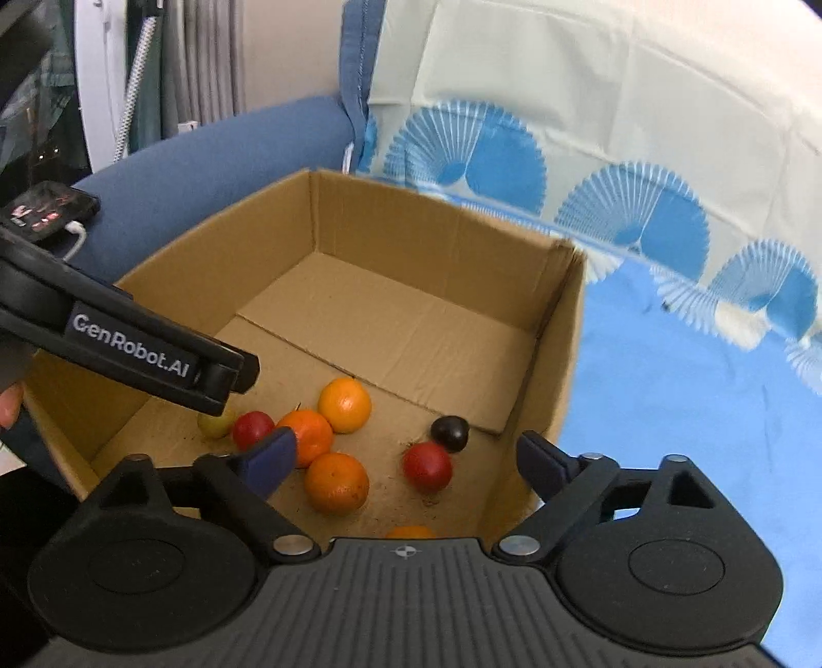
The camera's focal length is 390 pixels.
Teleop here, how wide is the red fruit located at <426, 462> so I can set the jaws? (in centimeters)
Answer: Approx. 3.2 cm.
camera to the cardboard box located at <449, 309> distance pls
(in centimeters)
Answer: Approx. 38.0 cm.
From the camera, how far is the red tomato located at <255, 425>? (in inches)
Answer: Approx. 9.3 in.
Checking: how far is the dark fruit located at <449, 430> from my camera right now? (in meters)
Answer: Approx. 0.262 m.
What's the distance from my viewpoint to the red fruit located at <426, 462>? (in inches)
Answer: Approx. 9.3 in.
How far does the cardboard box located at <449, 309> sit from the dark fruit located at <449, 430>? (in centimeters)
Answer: Approx. 15.1 cm.
